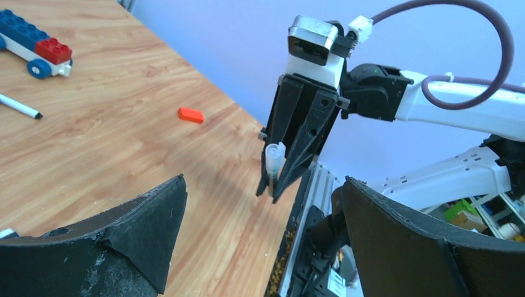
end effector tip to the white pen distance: 384 millimeters
